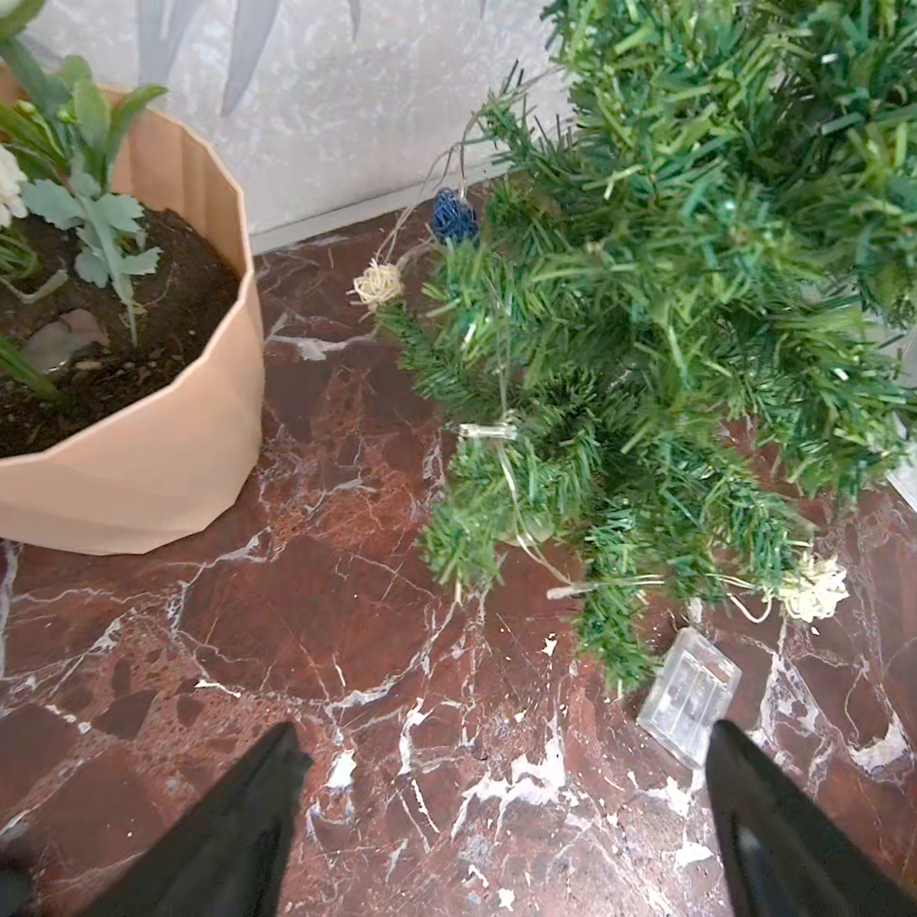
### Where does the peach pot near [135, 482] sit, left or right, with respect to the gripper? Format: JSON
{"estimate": "left"}

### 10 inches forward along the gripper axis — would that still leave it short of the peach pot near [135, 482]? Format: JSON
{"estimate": false}

